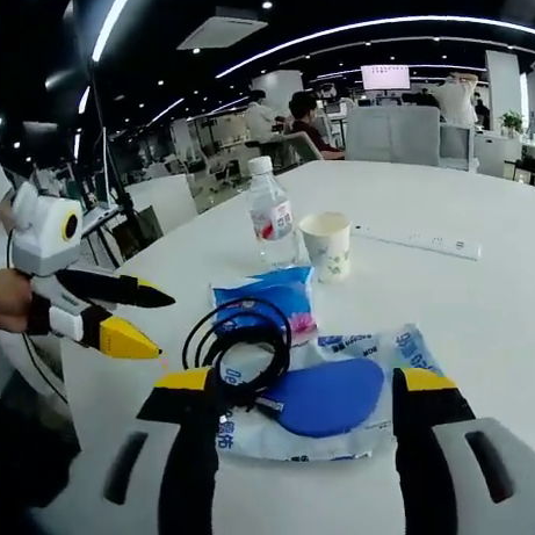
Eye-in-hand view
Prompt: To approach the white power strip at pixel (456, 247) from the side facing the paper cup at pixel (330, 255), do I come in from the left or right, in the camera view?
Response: left

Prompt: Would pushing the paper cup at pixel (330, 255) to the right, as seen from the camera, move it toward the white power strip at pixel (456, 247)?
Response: yes

